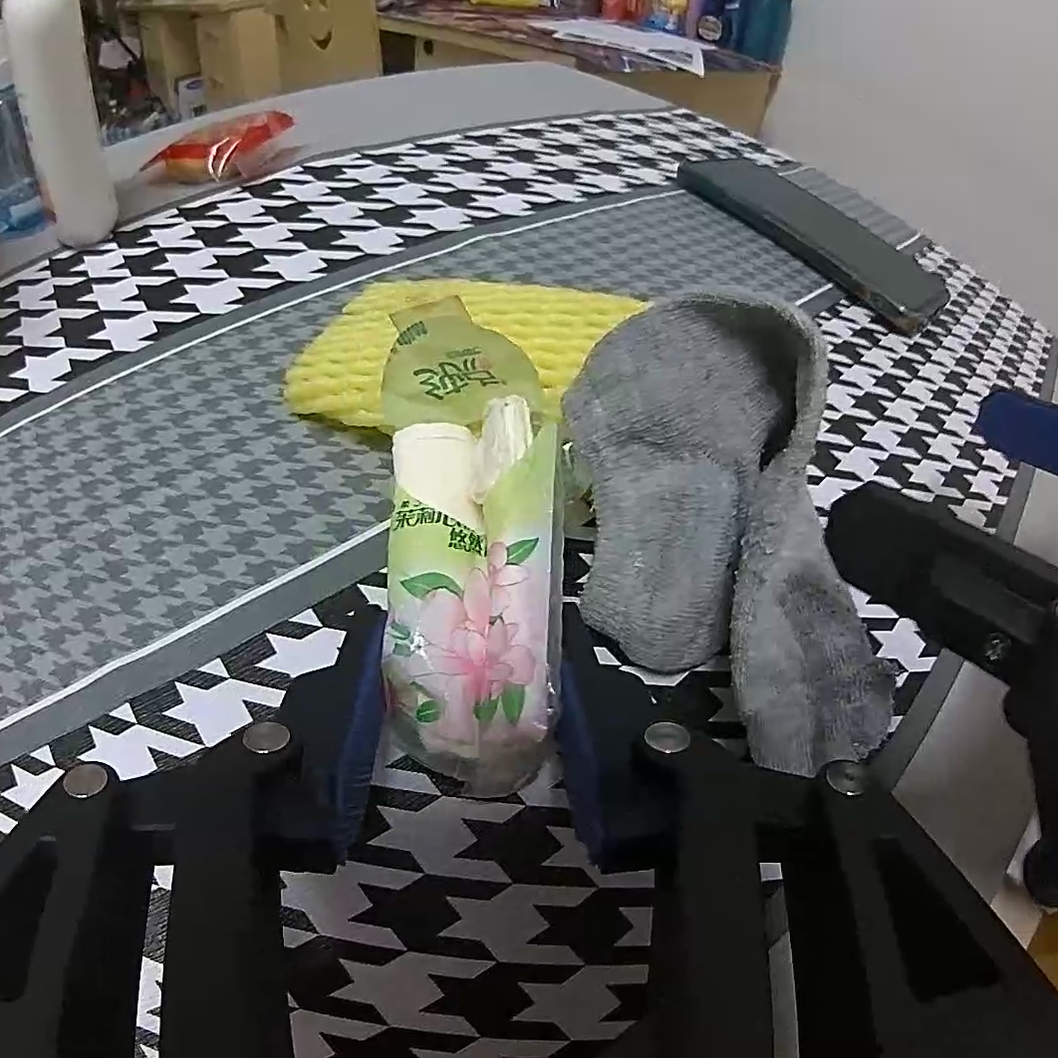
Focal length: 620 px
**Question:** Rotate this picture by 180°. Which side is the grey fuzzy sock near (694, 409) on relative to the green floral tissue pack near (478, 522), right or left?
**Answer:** left

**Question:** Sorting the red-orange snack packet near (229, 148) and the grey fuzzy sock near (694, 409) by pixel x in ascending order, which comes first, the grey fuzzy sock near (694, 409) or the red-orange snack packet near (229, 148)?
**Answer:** the red-orange snack packet

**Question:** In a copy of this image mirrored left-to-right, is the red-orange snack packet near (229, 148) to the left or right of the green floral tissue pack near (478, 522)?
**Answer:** right

